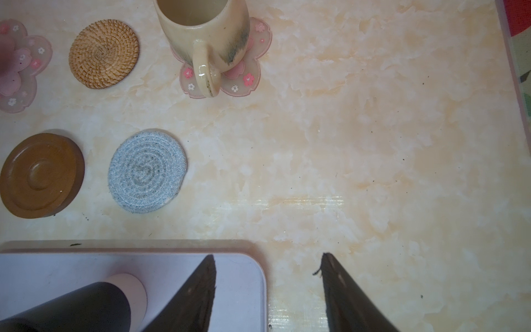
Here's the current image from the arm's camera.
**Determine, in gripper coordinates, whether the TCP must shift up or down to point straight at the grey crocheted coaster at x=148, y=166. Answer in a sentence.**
For pointing at the grey crocheted coaster at x=148, y=166, the required vertical shift in the end effector's frame is down.

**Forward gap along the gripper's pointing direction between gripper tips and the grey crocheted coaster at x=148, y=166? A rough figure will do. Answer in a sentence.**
It's 16 centimetres.

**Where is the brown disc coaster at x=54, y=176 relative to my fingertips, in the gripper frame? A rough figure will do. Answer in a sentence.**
The hand-frame displacement from the fingertips to the brown disc coaster at x=54, y=176 is 29 centimetres left, 5 centimetres down and 16 centimetres forward.

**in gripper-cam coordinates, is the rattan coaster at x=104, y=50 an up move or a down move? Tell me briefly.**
Up in the wrist-cam view.

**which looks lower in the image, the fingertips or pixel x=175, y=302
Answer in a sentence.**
In the image, pixel x=175, y=302 appears lower than the fingertips.

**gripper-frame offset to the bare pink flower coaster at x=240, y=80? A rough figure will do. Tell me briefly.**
4 centimetres left, 6 centimetres up and 23 centimetres forward, gripper frame.

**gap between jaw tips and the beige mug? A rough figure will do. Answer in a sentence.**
It measures 21 centimetres.

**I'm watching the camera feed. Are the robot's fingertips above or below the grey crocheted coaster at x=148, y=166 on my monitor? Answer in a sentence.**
The robot's fingertips appear below the grey crocheted coaster at x=148, y=166 in the 2D image.

